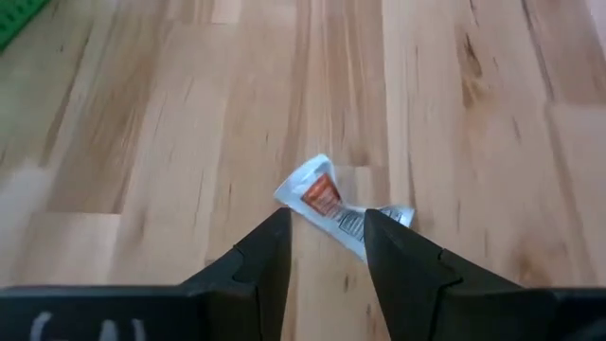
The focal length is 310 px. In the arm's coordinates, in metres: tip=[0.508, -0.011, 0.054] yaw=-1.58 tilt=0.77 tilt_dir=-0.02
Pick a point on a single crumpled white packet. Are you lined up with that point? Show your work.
Single crumpled white packet: at (330, 205)
Where the gripper would land if it went straight down: (326, 247)
Gap right in the picture ≈ 0.003 m
Gap up in the picture ≈ 0.020 m
Picture right, in the arm's axes = (cos(yaw), sin(yaw)) = (cos(-1.58), sin(-1.58)) = (-0.009, -1.000)
Picture up, in the arm's axes = (-sin(yaw), cos(yaw)) = (1.000, -0.009)
Move = gap right × picture right + gap up × picture up = 0.003 × (-0.009, -1.000) + 0.020 × (1.000, -0.009) = (0.020, -0.003) m
Target = tip + move = (0.508, -0.011) + (0.020, -0.003) = (0.528, -0.014) m
Distance to move = √(0.020² + (-0.003)²) = 0.02022 m
Lined up (within 0.02 m)? 0.02022 ≥ 0.02, so no
